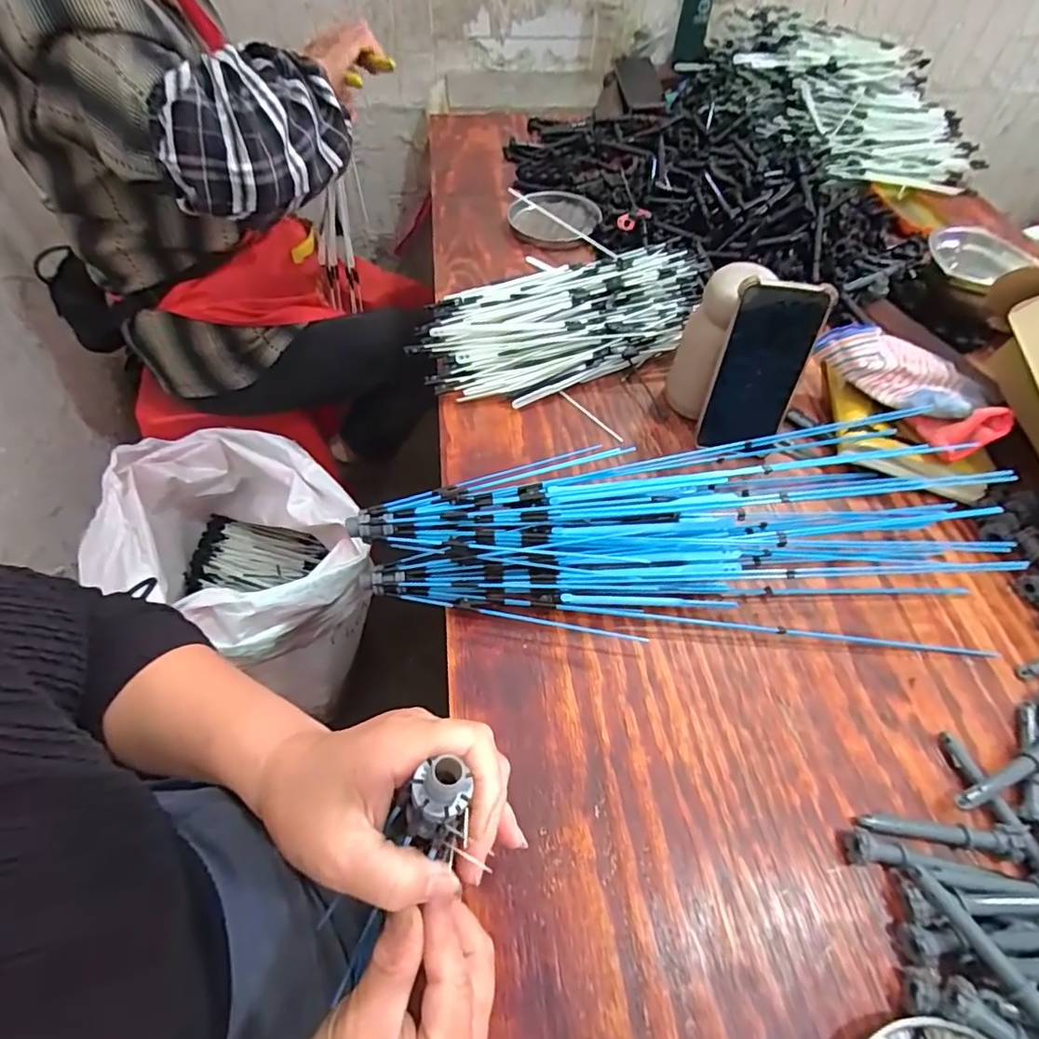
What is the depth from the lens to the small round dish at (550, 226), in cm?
80.1
